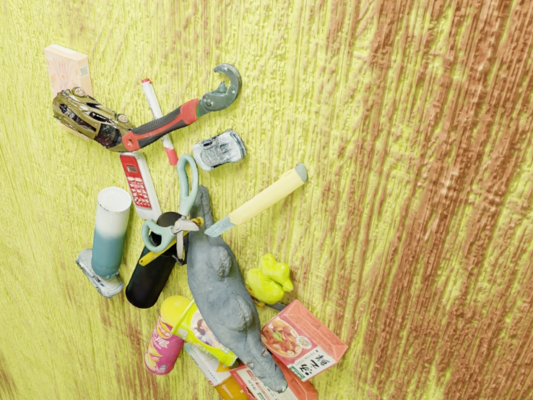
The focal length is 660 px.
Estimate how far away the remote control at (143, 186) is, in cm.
118.2
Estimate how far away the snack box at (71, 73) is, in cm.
116.9
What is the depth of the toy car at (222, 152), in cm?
99.6
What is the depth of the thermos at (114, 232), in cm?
130.1
